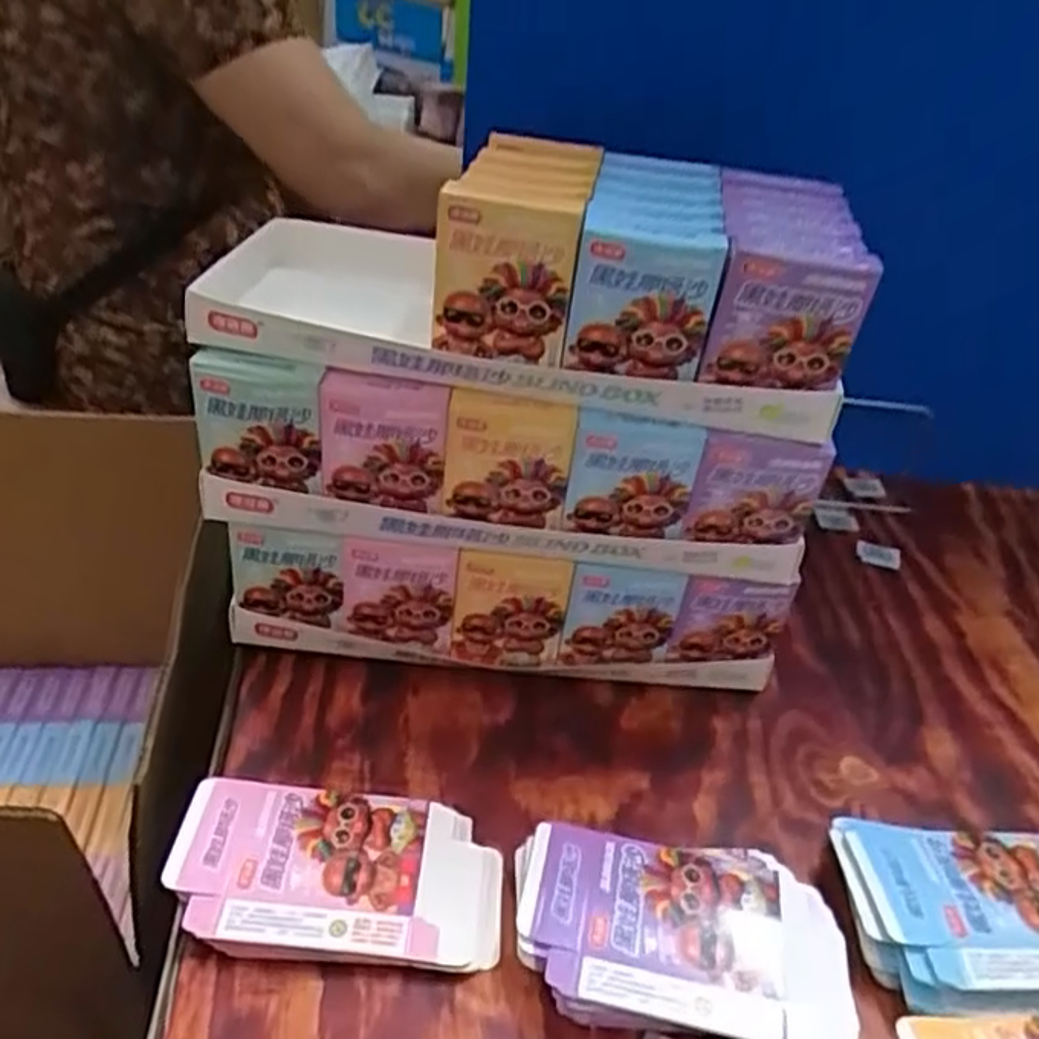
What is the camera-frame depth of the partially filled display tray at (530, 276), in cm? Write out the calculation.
Edges: (188, 288), (842, 394)
True span across the view ≈ 35.5 cm
Apparent span = sqrt((842 - 188)^2 + (394 - 288)^2) = 663 px
Focal length ≈ 910 px
Depth = focal length * true span / apparent span = 910 * 35.5 / 663 = 48.7 cm
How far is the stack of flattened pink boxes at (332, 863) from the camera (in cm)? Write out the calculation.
Edges: (163, 867), (502, 900)
True span across the view ≈ 16.8 cm
Apparent span = sqrt((502 - 163)^2 + (900 - 867)^2) = 341 px
Depth = focal length * true span / apparent span = 910 * 16.8 / 341 = 44.8 cm
